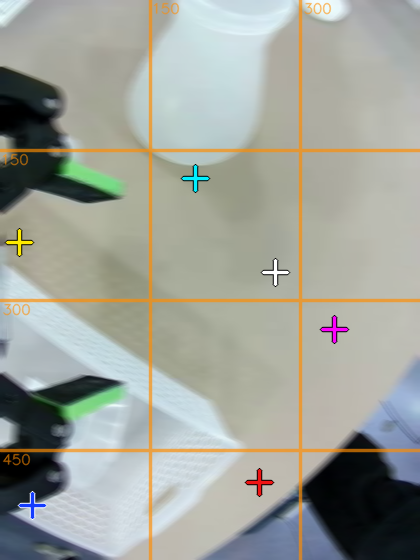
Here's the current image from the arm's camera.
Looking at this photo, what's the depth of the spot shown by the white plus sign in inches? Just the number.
10.8
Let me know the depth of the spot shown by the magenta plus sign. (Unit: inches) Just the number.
11.5
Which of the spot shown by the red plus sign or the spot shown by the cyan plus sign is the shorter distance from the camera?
spot shown by the cyan plus sign
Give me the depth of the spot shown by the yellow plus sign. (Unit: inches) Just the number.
9.5
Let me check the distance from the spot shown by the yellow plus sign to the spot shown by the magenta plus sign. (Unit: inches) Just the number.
12.0
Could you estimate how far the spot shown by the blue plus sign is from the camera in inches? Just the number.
9.1
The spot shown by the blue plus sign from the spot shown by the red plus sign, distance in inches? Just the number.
10.2
